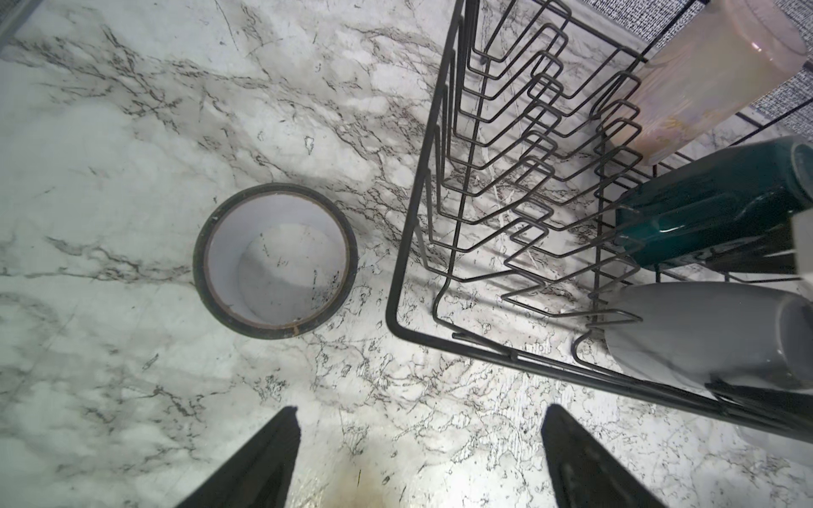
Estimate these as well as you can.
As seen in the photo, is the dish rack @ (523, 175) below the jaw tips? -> no
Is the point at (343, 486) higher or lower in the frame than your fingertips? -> lower
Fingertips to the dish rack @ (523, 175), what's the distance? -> 0.260 meters
